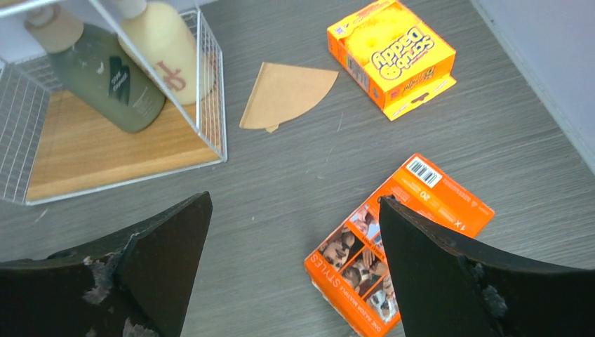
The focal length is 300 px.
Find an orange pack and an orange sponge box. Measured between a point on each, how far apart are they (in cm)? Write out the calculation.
Orange pack: pixel (346, 263), depth ≈ 30.7 cm
Orange sponge box: pixel (395, 56), depth ≈ 37.4 cm
Offset in the image plane ≈ 24.6 cm
Depth offset = 37.4 - 30.7 = 6.7 cm
Straight-line distance = sqrt(offset in the image plane^2 + depth offset^2) = sqrt(24.6^2 + 6.7^2) = 25.5 cm
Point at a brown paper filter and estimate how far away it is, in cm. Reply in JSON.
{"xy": [292, 87], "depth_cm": 43.4}
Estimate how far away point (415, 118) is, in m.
0.38
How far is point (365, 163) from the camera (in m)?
0.37
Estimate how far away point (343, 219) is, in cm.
34.9
